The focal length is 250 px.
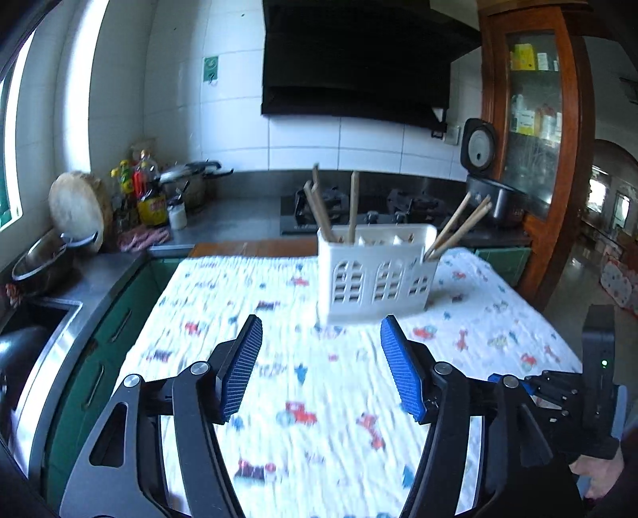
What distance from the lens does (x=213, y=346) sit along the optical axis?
32.5cm

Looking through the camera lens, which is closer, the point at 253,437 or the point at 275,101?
the point at 253,437

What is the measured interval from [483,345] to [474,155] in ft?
3.507

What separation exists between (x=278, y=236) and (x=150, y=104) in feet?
3.254

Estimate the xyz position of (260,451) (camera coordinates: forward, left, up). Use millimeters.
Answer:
(196, 66, -207)

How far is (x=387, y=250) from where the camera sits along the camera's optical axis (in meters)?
0.327

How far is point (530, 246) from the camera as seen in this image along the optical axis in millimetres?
858

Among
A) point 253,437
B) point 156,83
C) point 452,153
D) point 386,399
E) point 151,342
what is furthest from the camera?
point 452,153

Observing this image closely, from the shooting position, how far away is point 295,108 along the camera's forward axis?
0.912 metres

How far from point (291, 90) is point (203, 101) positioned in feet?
1.356

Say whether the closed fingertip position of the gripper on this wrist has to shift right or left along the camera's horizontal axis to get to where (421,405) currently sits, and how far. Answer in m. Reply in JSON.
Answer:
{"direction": "right", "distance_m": 0.032}

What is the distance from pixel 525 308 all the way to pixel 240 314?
595 mm

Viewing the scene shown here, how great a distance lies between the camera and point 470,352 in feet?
1.040

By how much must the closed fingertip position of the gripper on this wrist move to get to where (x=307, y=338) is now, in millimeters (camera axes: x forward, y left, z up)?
(225, 22, -87)

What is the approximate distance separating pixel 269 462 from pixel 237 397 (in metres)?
0.197

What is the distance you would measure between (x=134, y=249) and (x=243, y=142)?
680 mm

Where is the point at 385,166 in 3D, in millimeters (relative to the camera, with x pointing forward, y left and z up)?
(1151, -318, 457)

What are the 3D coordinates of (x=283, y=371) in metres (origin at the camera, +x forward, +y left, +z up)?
(0.299, 0.051, -0.151)

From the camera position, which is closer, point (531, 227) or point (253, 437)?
point (253, 437)

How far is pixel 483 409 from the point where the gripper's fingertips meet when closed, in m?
0.092

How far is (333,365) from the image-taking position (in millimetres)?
311

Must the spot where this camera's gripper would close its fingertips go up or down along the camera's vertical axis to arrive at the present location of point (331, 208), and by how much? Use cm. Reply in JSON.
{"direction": "up", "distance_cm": 21.7}

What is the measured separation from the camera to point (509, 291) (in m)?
0.463

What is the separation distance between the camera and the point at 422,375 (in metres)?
0.072

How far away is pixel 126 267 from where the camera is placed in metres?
0.528

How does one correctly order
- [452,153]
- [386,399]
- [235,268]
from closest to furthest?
[386,399], [235,268], [452,153]

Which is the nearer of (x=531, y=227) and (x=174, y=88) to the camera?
(x=174, y=88)
